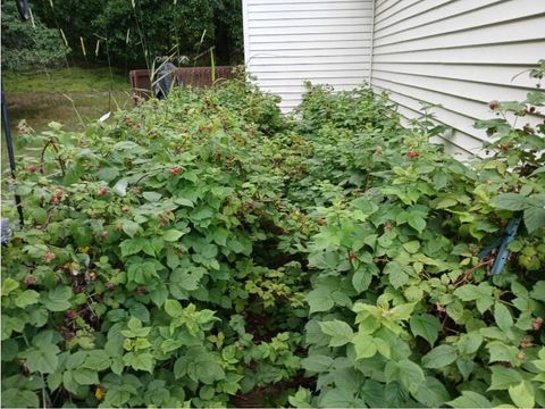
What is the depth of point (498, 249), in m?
1.57
